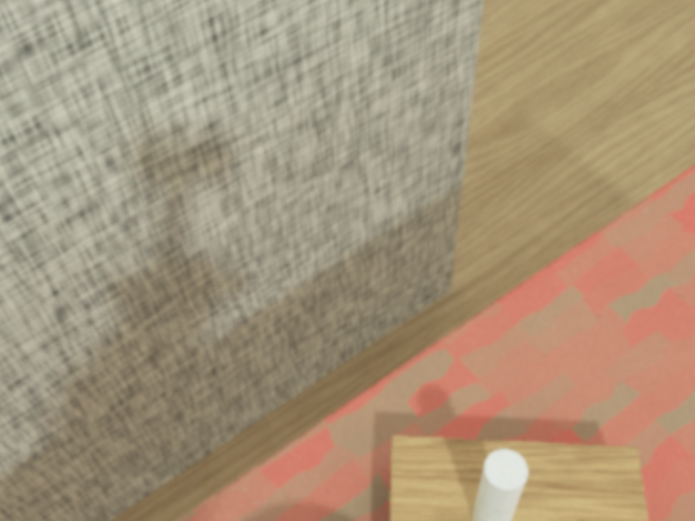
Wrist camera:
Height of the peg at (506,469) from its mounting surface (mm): 53
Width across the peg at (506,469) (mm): 15
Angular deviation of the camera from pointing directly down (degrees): 34
